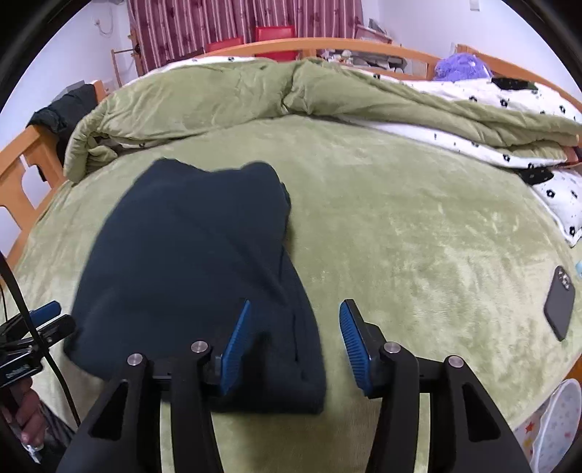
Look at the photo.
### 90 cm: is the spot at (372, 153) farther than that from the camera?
no

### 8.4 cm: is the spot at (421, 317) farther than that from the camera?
yes

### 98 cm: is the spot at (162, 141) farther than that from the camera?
no

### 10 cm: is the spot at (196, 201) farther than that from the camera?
yes

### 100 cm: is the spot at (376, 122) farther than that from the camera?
no

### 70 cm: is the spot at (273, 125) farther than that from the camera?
no

